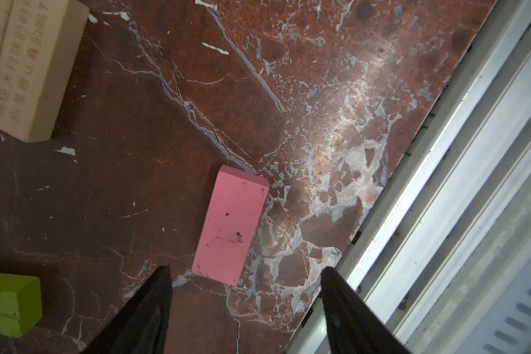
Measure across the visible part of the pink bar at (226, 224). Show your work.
Real size ≈ 2.8 cm
Edge pixels: (205, 218), (254, 233)
Size in the image = √((254 − 205)² + (233 − 218)²) = 51 px
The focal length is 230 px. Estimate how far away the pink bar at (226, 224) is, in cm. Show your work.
Depth = focal length × real size ÷ size in the image = 230 × 2.8 ÷ 51 = 12.6 cm
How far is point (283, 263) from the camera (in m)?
0.146
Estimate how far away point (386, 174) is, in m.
0.133
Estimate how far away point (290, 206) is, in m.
0.139
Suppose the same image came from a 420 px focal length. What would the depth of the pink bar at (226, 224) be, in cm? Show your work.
Depth = focal length × real size ÷ size in the image = 420 × 2.8 ÷ 51 = 23.1 cm
